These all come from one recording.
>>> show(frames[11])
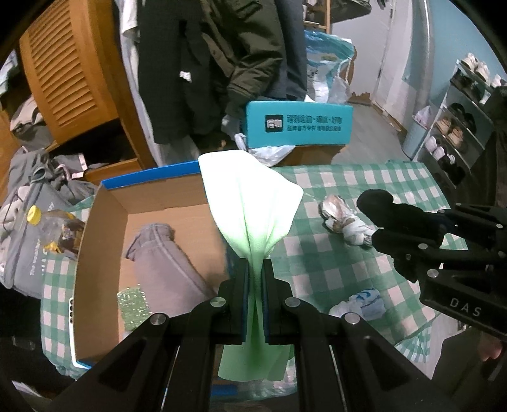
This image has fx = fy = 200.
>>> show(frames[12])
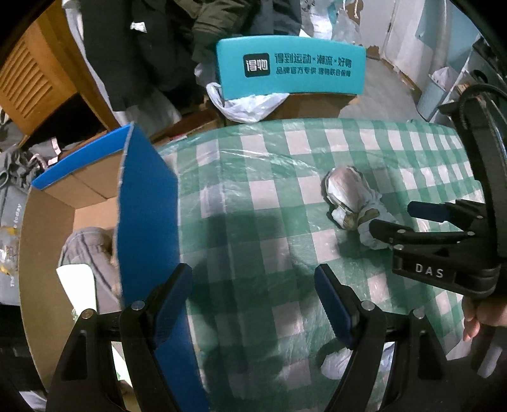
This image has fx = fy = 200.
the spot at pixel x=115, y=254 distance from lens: 9.3 centimetres
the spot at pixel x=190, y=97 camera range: 63.0 centimetres
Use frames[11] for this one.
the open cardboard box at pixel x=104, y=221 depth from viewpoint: 27.1 centimetres
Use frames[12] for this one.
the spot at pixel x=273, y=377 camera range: 14.6 centimetres
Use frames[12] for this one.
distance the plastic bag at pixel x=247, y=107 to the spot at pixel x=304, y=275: 33.3 centimetres
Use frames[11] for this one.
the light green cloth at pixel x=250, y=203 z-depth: 13.1 centimetres
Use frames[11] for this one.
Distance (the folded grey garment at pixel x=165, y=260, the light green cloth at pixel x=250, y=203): 19.6 centimetres
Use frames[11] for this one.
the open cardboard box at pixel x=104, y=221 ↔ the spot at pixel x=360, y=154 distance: 125.6 centimetres
